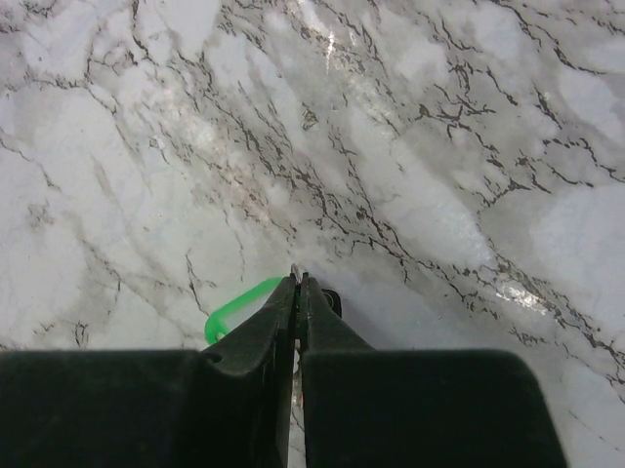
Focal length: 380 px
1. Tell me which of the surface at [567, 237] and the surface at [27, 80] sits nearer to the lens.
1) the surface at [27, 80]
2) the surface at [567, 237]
2
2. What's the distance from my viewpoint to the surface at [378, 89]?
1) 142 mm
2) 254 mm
1
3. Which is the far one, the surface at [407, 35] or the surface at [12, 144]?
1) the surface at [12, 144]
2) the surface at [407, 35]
1
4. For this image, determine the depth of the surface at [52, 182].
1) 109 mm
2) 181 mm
2
